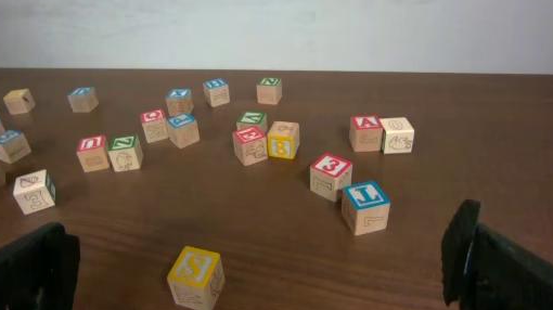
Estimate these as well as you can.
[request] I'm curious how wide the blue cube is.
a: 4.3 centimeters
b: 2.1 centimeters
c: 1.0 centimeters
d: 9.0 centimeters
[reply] a
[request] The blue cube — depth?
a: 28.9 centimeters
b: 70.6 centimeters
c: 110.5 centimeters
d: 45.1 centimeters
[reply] a
